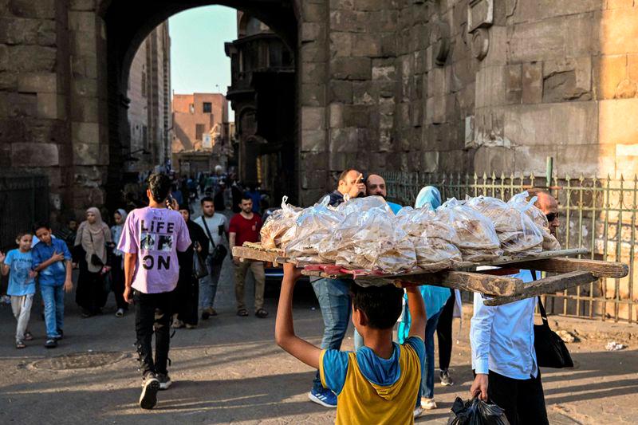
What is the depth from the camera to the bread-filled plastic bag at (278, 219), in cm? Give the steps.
Edges: (291, 204), (262, 248)
True size across the view ≈ 22.0 cm
Size in pixels = √((291 - 262)² + (248 - 204)²) = 53 px
Focal length ≈ 680 px
Depth = focal length · true size / size in pixels = 680 · 22.0 / 53 = 282.3 cm
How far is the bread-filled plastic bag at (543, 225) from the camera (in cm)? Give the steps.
Edges: (518, 193), (560, 248)
True size across the view ≈ 30.5 cm
Size in pixels = √((560 - 518)² + (248 - 193)²) = 69 px
Depth = focal length · true size / size in pixels = 680 · 30.5 / 69 = 300.6 cm
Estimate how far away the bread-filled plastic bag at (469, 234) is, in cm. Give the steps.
Edges: (452, 198), (488, 260)
True size across the view ≈ 27.3 cm
Size in pixels = √((488 - 452)² + (260 - 198)²) = 72 px
Depth = focal length · true size / size in pixels = 680 · 27.3 / 72 = 257.8 cm
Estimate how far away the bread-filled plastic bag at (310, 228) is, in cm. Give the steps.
Edges: (329, 196), (287, 256)
True size across the view ≈ 28.0 cm
Size in pixels = √((329 - 287)² + (256 - 196)²) = 73 px
Depth = focal length · true size / size in pixels = 680 · 28.0 / 73 = 260.8 cm
